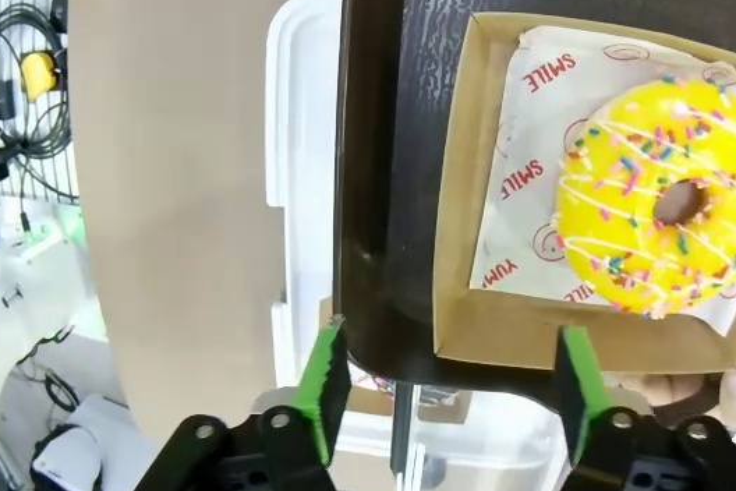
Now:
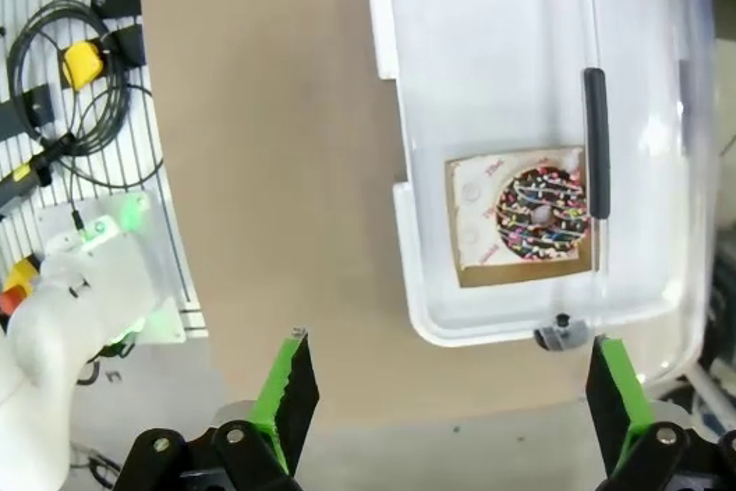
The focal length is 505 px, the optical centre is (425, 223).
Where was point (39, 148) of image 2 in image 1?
[0, 142]
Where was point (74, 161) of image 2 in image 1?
[29, 161]
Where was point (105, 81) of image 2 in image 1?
[58, 95]
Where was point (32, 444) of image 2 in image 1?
out of view
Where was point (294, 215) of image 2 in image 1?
[189, 296]
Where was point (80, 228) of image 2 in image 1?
[26, 229]
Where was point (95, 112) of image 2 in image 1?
[49, 120]
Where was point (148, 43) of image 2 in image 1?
[71, 101]
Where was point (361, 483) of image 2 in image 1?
hidden
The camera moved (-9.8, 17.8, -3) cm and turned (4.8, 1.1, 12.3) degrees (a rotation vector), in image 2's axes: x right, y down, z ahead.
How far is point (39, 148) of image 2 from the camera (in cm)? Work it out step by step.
Same point in image 1: (0, 142)
Lens distortion: too large to triangulate
Depth ≈ 60.2 cm
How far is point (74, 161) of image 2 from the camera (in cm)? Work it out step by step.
Same point in image 1: (29, 161)
Lens distortion: too large to triangulate
Depth ≈ 61.4 cm
